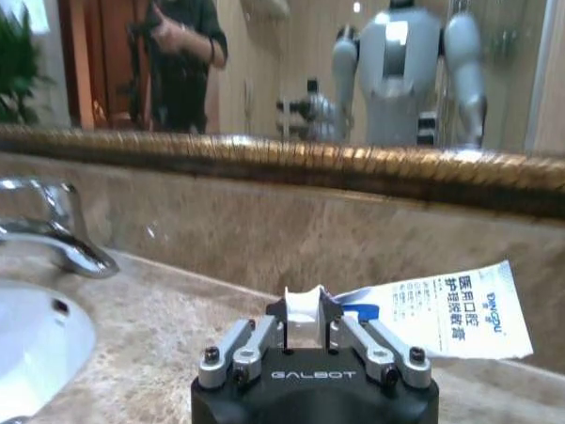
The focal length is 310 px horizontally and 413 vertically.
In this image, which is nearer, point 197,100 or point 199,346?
point 199,346

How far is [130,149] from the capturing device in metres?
0.557

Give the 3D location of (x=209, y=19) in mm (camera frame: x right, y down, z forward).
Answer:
(-355, -696, 1471)

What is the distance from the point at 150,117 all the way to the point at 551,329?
151.8 centimetres

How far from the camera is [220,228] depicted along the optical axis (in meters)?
0.492

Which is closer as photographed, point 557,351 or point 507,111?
point 557,351

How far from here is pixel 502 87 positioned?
208.3cm

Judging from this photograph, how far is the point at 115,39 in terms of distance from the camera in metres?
2.094

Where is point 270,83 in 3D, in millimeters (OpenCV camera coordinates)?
(-107, -817, 2584)

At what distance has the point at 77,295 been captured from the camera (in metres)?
0.477

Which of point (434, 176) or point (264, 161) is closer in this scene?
point (434, 176)

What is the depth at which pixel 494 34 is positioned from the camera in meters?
2.073

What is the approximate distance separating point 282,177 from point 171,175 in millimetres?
212

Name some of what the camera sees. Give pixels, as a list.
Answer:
- flat white packet (435, 311)

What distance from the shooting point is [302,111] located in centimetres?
104.1

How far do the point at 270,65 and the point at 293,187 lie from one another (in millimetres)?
2330

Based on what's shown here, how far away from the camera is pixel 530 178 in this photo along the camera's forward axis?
0.992 ft

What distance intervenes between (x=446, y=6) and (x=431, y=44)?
59.33 inches
